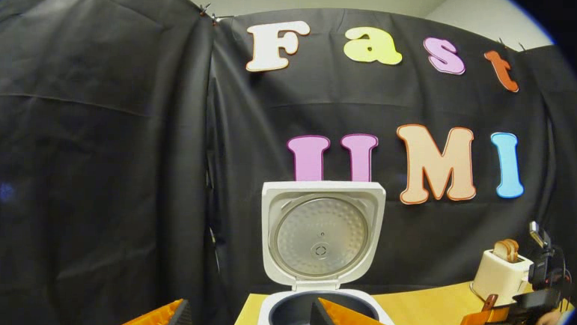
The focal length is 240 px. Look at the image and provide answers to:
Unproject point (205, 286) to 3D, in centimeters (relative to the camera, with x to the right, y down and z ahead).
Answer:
(-27.7, 48.1, 68.3)

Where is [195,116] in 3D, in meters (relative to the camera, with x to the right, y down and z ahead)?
(-0.304, -0.184, 0.750)

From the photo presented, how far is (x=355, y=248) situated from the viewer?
43.9 centimetres

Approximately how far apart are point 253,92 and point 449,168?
803mm

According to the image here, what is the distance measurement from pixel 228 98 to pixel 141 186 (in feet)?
1.68

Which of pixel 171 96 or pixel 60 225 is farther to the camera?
pixel 171 96

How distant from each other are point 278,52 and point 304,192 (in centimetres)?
76.0

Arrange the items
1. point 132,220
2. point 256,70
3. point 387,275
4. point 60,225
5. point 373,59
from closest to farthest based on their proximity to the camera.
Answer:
1. point 60,225
2. point 132,220
3. point 387,275
4. point 373,59
5. point 256,70

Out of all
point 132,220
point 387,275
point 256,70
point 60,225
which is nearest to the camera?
point 60,225

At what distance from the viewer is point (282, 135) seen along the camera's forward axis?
86.7cm

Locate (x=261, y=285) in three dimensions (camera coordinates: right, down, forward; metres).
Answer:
(-0.086, 0.507, 0.761)

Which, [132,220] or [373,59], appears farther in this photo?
[373,59]

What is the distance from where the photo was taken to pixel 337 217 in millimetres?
431

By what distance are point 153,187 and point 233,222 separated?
0.34 m

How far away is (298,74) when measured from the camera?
876mm

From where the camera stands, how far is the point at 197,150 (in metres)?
0.73

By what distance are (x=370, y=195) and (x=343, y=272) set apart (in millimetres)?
192

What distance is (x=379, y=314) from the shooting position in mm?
305

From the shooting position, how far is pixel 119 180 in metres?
0.43

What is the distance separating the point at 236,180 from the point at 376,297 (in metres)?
0.65

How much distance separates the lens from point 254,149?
33.72 inches

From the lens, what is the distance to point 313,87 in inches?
33.83

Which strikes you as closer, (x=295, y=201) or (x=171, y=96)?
(x=295, y=201)
